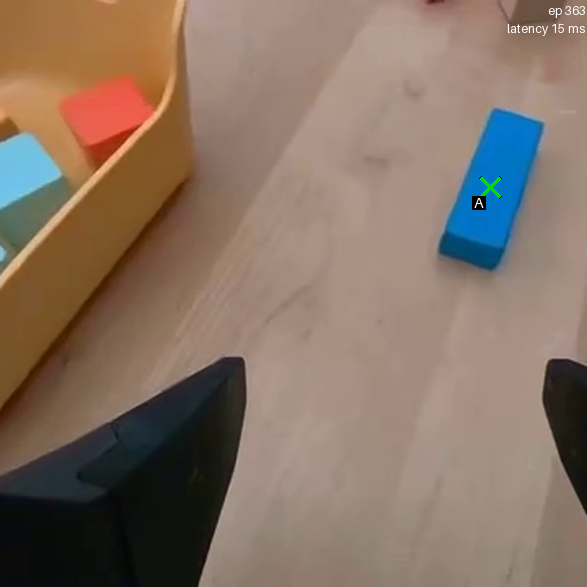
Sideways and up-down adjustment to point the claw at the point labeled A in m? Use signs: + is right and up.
[0.048, 0.025]

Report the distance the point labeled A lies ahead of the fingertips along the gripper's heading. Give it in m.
0.122

